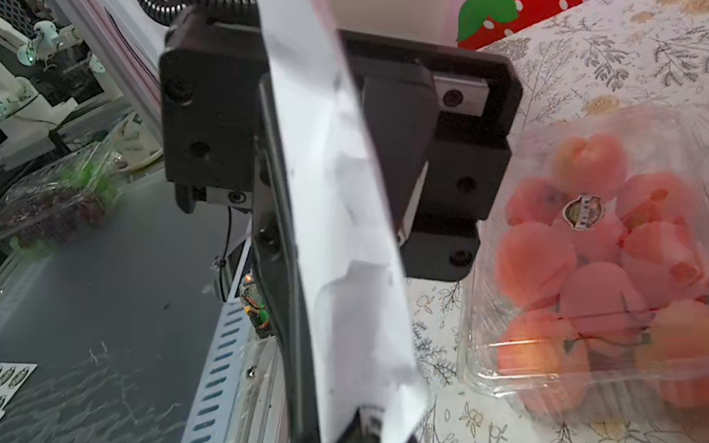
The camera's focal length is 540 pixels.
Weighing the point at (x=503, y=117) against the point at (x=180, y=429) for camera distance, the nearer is the point at (x=503, y=117).
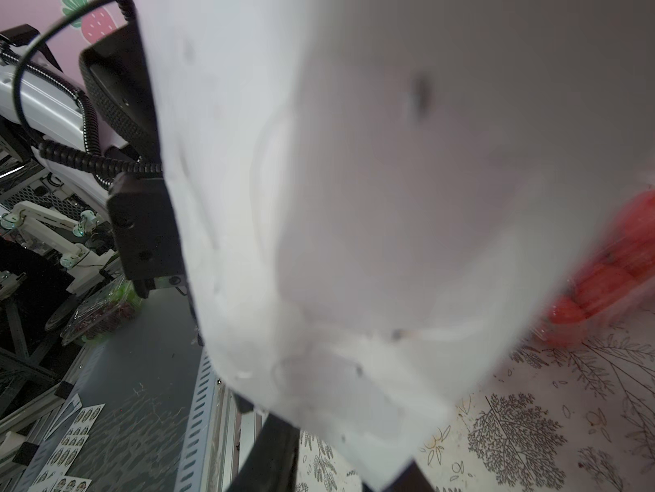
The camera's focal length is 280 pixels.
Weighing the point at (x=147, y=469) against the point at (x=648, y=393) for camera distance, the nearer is the point at (x=648, y=393).
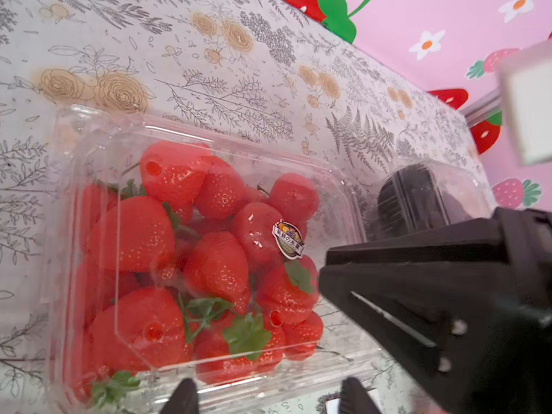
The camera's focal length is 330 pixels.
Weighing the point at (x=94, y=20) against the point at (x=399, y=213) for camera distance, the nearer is the point at (x=94, y=20).
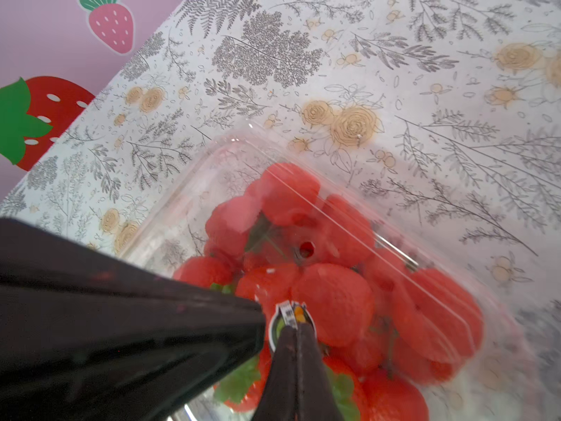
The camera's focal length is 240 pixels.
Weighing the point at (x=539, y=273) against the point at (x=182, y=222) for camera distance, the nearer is the point at (x=539, y=273).
